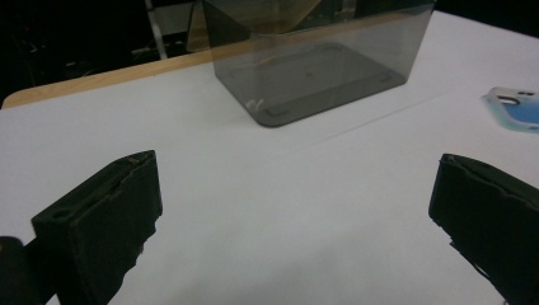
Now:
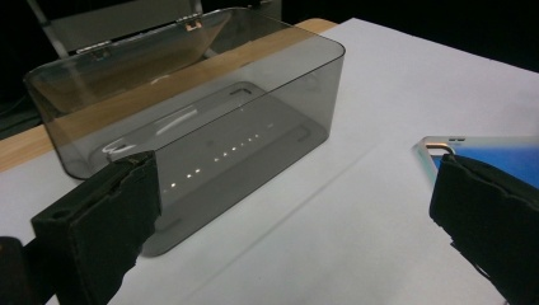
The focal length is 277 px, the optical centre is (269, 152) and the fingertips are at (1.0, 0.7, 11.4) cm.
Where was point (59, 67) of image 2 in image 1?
out of view
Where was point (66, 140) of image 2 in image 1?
[219, 57]
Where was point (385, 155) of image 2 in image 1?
[456, 98]
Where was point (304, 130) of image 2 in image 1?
[386, 75]
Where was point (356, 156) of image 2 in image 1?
[429, 96]
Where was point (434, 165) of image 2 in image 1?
[503, 109]
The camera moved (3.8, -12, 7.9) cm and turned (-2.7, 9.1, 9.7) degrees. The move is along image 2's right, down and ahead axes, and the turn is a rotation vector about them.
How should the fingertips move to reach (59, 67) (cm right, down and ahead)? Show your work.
Same point in image 1: out of view, so can't triangulate
Depth ≈ 24.2 cm
Right of the camera ≈ -18.6 cm
Down from the camera ≈ -7.5 cm
Offset = (right, down, depth) − fingertips = (-18.6, -7.5, 24.2) − (1.0, 0.7, 11.4) = (-19.6, -8.2, 12.8) cm
Is that point where the fingertips would close? no
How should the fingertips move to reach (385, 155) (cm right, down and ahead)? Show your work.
Same point in image 1: (456, 98)
Lens distortion: small
With the camera's turn undone = (456, 98) rotated by (2.7, -9.1, -9.7) degrees = (388, 64)
Shift in y = 64 − 155 = -91 px
Pixels from centre = 64 − 152 = -88 px
Depth = (focal length × move down − pixels from centre × move ahead) / shift = (277 × (-12) − (-88) × 7.9) / (-91) = (-3324 − (-695.2)) / (-91) = -2628.8 / (-91) = 28.9 cm
Right of the camera = (x − centre x) × depth / focal length = (385 − 269) × 28.9 / 277 = 12.1 cm
Down from the camera = (y − centre y) × depth / focal length = (155 − 152) × 28.9 / 277 = 0.3 cm
Offset = (right, down, depth) − fingertips = (12.1, 0.3, 28.9) − (1.0, 0.7, 11.4) = (11.1, -0.4, 17.5) cm
Is that point where the fingertips would close? no
